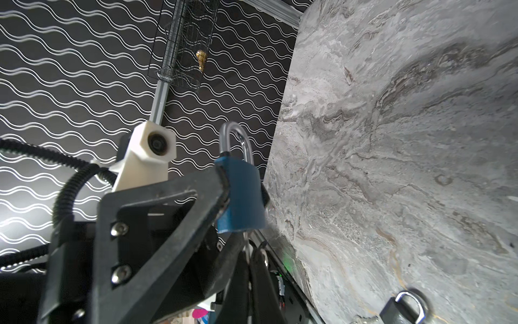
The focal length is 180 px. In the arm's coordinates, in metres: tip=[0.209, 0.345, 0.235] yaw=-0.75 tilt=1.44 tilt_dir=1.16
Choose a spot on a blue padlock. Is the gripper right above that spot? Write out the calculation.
Blue padlock: pixel (241, 217)
Where the gripper would land: (248, 260)
Gap right in the picture ≈ 0.017 m, ignoring height (the point only appears left of the landing spot because of the viewpoint)
Gap up in the picture ≈ 0.014 m
Picture right, in the arm's axes = (cos(yaw), sin(yaw)) = (cos(-0.75), sin(-0.75)) = (0.732, -0.682)
Picture up, in the arm's axes = (-sin(yaw), cos(yaw)) = (0.682, 0.732)
Move = gap right × picture right + gap up × picture up = 0.017 × (0.732, -0.682) + 0.014 × (0.682, 0.732) = (0.022, -0.001) m
Goal = tip + move = (0.209, 0.345) + (0.022, -0.001) = (0.231, 0.344) m
Distance to move = √(0.022² + (-0.001)²) = 0.022 m
Lined up (within 0.02 m)? 0.022 ≥ 0.02, so no
